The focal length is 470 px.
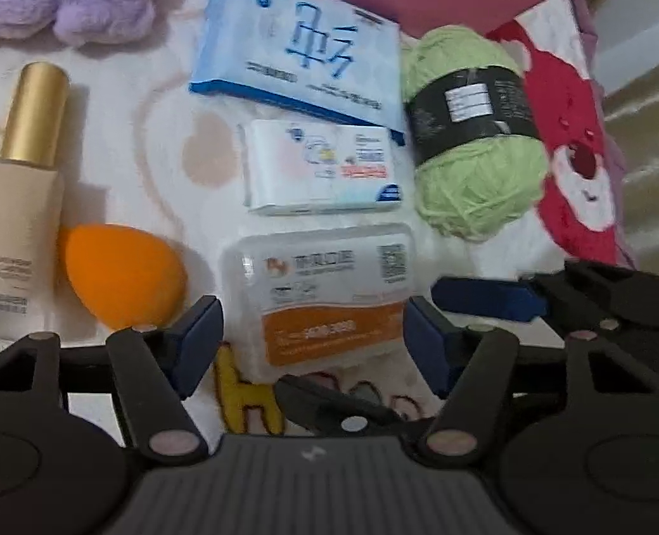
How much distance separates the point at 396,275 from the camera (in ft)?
0.731

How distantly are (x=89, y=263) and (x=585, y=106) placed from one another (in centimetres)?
47.7

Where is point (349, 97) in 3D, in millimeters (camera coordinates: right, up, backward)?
(11, 93, -250)

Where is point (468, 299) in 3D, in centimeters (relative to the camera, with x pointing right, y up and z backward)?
(6.5, -1.6, -21.8)

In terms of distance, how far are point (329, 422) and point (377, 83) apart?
0.644 feet

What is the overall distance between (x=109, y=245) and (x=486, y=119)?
194mm

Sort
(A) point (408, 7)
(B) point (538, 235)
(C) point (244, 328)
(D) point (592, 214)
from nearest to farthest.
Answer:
1. (C) point (244, 328)
2. (A) point (408, 7)
3. (B) point (538, 235)
4. (D) point (592, 214)

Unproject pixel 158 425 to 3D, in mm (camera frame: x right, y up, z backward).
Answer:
(-27, -26, -69)

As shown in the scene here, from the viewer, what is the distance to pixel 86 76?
18.4 centimetres

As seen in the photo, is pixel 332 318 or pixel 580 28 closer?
pixel 332 318

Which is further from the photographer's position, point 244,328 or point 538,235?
point 538,235

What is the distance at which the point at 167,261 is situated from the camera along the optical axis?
6.84 inches

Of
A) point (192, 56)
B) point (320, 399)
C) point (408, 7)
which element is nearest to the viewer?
point (320, 399)

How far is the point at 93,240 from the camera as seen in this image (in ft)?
0.531

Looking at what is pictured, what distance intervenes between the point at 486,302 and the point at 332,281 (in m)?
0.072

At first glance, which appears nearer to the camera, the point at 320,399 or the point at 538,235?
the point at 320,399

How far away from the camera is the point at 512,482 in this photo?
5.8 cm

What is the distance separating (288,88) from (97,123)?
97 millimetres

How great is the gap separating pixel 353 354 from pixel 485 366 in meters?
0.125

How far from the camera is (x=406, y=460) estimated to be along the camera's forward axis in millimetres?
65

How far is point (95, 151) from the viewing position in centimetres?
18.5

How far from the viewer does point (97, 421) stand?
0.168 meters

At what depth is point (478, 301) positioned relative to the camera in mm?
214
